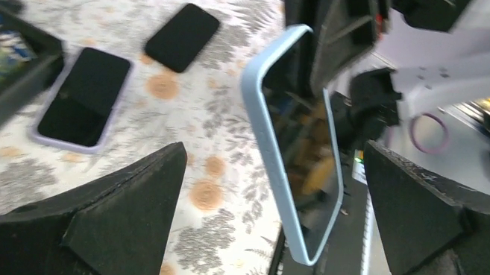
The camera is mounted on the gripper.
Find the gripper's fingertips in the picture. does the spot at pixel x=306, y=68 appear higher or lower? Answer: higher
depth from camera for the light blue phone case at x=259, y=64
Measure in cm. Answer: 15.3
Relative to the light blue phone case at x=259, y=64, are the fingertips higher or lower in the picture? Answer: lower
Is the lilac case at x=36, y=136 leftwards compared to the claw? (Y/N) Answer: Y
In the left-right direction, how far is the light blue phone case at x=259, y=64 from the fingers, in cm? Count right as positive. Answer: -0.6
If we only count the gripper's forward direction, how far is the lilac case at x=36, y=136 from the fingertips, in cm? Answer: 12.0
